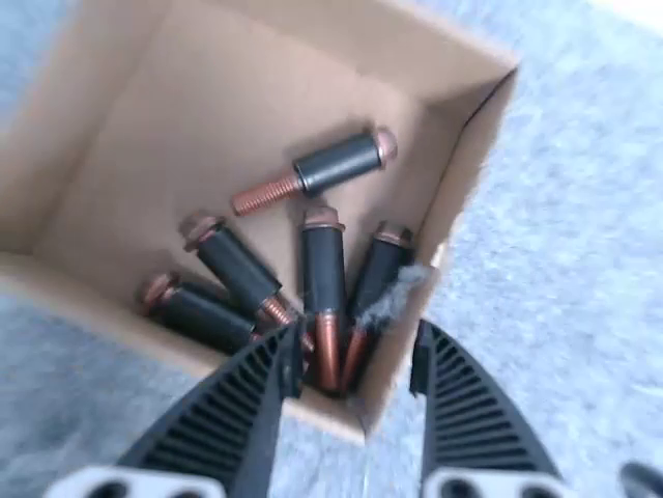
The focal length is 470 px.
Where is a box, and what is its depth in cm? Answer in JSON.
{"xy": [164, 106], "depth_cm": 21.3}
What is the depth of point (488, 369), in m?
0.213
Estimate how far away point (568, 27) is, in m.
0.240
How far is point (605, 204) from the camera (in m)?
0.229
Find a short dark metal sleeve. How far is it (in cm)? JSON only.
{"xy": [350, 158], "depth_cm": 20.0}
